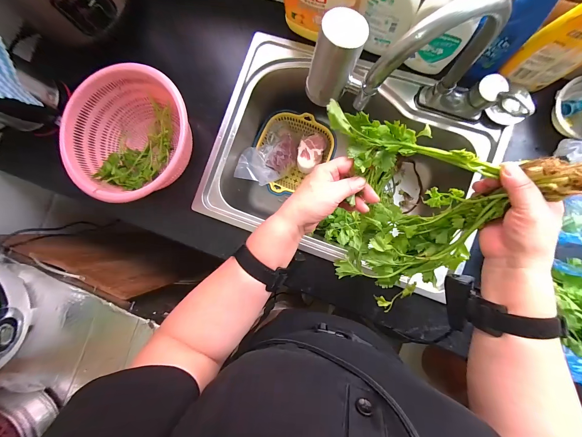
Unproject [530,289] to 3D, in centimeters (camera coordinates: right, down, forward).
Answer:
(25.8, 7.7, 27.0)

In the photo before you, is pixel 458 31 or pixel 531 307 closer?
pixel 531 307

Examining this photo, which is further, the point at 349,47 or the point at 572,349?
the point at 572,349

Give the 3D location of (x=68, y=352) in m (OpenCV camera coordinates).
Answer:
(-0.483, 0.291, 0.544)

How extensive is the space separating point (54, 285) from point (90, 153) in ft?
1.066

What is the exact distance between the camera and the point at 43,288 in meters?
0.561

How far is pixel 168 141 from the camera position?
55.7 cm

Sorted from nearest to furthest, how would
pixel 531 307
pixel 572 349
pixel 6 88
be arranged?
pixel 531 307
pixel 572 349
pixel 6 88

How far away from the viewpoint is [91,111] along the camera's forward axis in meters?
0.477

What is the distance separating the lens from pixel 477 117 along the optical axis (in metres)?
0.505

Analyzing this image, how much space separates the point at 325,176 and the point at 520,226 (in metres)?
0.216

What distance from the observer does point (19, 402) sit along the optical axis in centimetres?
49.1

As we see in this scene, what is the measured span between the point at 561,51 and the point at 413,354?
1146mm

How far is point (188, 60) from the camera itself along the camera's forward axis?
785 mm

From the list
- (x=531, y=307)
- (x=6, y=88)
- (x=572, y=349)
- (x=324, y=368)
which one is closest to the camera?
(x=324, y=368)

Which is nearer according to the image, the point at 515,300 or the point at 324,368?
the point at 324,368

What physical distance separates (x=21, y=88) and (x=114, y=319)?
50.1 cm

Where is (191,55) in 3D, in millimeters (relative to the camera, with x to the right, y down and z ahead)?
(-310, -505, 779)

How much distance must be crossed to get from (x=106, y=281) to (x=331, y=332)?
0.567 m

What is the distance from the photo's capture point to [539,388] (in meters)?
0.258

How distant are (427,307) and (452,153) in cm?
35.0

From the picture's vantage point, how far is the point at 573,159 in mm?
435

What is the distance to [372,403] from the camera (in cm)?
19.1
